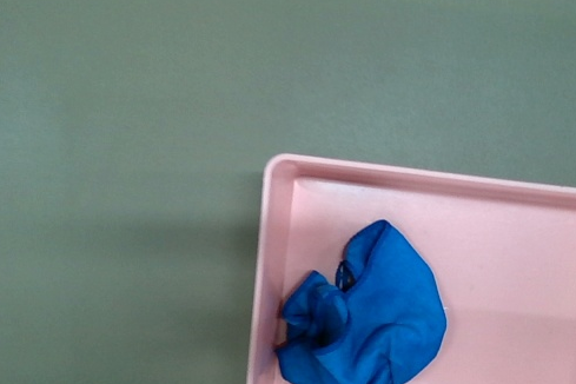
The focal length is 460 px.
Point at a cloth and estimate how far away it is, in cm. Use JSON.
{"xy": [364, 333], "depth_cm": 39.3}
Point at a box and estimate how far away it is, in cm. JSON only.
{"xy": [563, 366], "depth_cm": 42.2}
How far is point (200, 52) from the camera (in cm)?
38.8
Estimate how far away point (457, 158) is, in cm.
39.7
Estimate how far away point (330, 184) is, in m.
0.400
